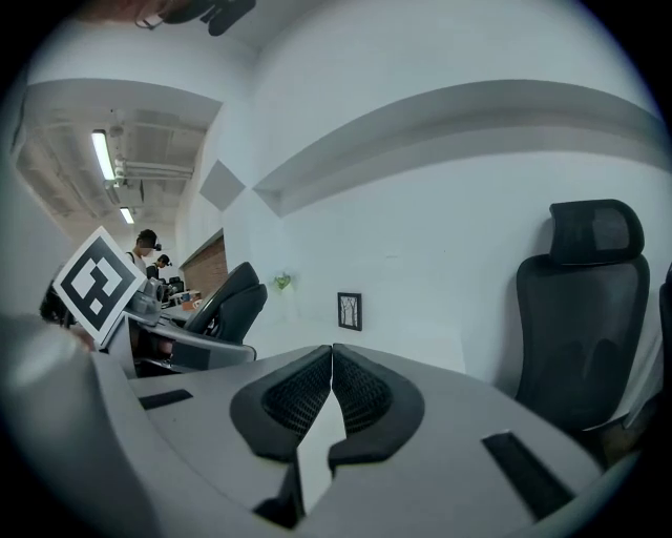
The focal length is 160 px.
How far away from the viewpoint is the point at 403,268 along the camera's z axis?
520 millimetres

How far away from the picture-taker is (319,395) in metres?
0.085

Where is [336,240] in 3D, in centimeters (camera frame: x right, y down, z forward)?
(0.0, -10.9, 65.1)

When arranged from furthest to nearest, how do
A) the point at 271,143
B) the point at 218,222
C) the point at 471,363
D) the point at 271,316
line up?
the point at 218,222 → the point at 271,316 → the point at 271,143 → the point at 471,363

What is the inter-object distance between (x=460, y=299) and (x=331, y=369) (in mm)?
518

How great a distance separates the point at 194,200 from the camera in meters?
1.664

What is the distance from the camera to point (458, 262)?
422 millimetres

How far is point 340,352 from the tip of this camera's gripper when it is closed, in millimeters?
18

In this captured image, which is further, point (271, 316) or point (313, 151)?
point (271, 316)

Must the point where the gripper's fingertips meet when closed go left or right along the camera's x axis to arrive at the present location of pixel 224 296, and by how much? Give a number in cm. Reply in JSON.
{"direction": "left", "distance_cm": 11.4}

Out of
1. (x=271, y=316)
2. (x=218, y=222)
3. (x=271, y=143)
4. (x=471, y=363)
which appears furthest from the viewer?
(x=218, y=222)

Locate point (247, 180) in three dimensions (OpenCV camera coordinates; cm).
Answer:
(-44.8, -43.3, 68.0)

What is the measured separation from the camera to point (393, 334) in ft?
1.754

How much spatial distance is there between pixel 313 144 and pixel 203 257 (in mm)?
2363

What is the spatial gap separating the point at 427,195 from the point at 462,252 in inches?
8.24

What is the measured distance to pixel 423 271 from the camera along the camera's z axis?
1.591 feet

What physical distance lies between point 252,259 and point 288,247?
0.629ft

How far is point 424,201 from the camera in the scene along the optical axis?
0.453m

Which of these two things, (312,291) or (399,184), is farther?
(312,291)

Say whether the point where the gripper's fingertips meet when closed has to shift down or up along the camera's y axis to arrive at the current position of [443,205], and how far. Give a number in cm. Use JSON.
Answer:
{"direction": "up", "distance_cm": 24.3}

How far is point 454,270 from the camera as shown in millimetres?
432

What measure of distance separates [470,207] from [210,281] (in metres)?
2.555

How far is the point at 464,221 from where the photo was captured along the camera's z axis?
1.300 ft

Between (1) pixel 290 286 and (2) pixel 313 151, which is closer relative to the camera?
(2) pixel 313 151

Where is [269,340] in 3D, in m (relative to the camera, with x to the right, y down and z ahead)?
(-0.275, 0.306, 0.586)

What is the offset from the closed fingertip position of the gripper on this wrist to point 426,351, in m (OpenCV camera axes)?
(0.275, 0.200, 0.294)

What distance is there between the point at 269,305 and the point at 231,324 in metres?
0.661
